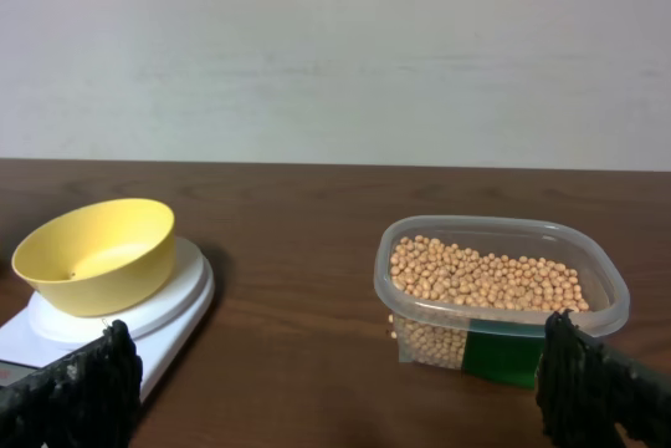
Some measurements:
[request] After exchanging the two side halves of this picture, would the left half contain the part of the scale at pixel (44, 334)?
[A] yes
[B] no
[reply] [B]
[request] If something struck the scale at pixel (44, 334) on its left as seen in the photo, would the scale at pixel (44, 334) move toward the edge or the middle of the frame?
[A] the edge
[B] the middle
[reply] [B]
